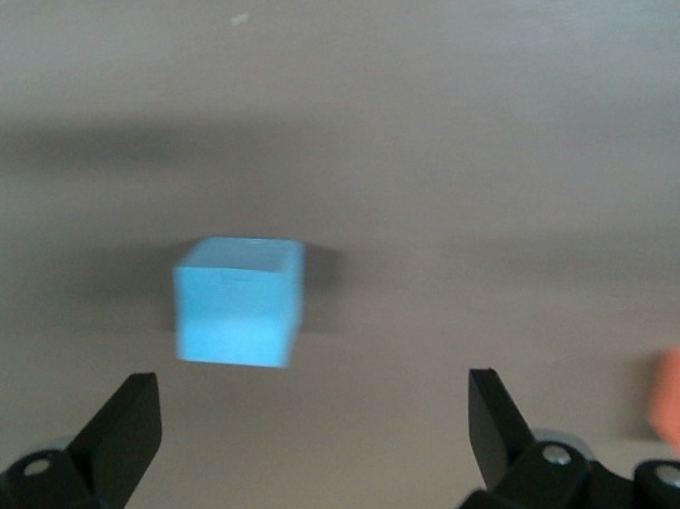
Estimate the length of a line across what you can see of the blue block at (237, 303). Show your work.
Actual span ≈ 7.8 cm
Opposite edges: (236, 363), (239, 238)
Span in the image = √((239 - 236)² + (363 - 238)²) = 125 px
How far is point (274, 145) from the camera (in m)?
0.334
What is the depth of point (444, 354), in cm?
36.0
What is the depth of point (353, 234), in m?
0.344
